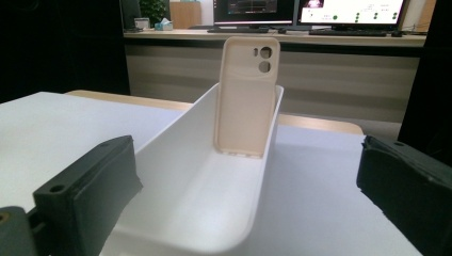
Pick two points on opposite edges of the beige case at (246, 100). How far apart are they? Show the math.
Physical span ≈ 17.0 cm
Edges: (241, 153), (252, 38)
Span in pixels = √((252 - 241)² + (153 - 38)²) = 116 px
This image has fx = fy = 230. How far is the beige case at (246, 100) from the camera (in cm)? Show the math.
Depth = focal length × physical span / span in pixels = 230 × 17.0 / 116 = 33.7 cm
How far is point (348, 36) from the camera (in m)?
1.31
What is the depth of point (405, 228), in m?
0.07
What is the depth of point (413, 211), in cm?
6.9
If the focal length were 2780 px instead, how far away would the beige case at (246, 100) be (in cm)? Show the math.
Depth = focal length × physical span / span in pixels = 2780 × 17.0 / 116 = 407.4 cm
